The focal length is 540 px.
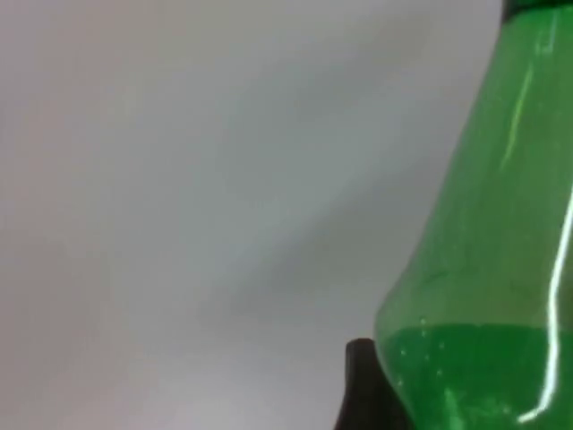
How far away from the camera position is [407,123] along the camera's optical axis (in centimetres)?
22.6

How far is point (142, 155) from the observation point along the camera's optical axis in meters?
0.218

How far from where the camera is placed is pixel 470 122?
0.225 metres

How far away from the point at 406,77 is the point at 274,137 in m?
0.059

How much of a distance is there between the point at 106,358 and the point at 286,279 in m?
0.078

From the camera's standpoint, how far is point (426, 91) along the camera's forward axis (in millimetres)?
226

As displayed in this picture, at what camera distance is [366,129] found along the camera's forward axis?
0.225 m

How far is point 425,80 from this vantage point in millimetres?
226

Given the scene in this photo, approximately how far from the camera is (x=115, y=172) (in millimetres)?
217

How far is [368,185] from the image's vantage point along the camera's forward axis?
0.742ft

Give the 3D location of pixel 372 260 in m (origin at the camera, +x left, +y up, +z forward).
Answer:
(-0.036, -0.012, 0.227)

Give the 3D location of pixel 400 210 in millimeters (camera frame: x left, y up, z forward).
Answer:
(-48, 9, 228)

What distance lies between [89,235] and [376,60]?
0.135 meters

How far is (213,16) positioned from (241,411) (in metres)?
0.157

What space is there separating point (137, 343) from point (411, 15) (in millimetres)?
172

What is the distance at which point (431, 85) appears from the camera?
0.226 meters

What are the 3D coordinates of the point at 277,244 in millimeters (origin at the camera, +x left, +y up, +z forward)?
(3, -6, 223)

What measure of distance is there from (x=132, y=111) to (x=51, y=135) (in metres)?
0.033
